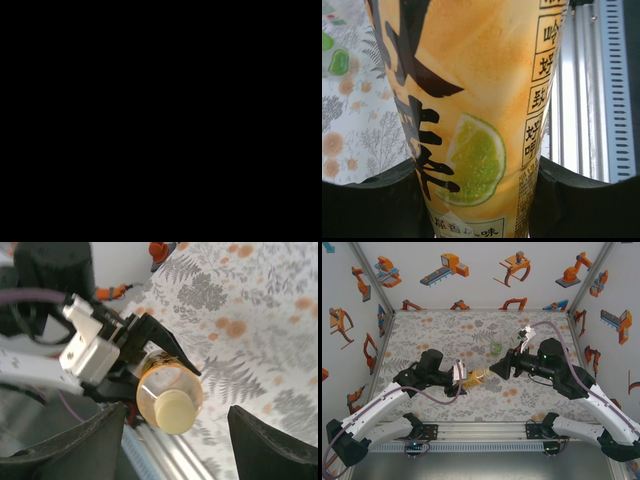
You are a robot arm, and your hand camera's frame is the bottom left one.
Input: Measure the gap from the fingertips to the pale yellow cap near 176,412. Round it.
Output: 3 centimetres
